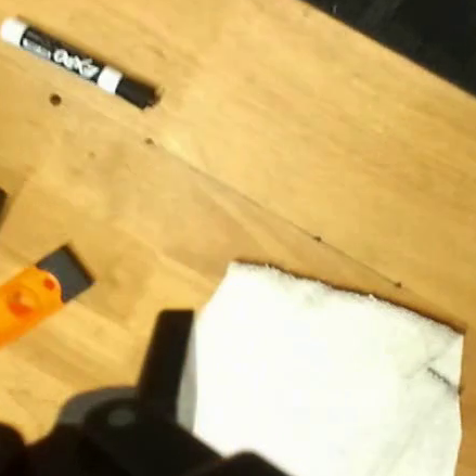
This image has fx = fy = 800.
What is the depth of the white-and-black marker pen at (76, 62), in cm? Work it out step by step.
Actual size ≈ 12.4 cm
Edge pixels: (1, 25), (156, 102)
Size in the image = √((156 − 1)² + (102 − 25)²) = 173 px
Depth = focal length × actual size / size in the image = 800 × 12.4 / 173 = 57.3 cm
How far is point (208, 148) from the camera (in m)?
0.59
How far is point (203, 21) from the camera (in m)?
0.56
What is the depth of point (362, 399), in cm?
61.0
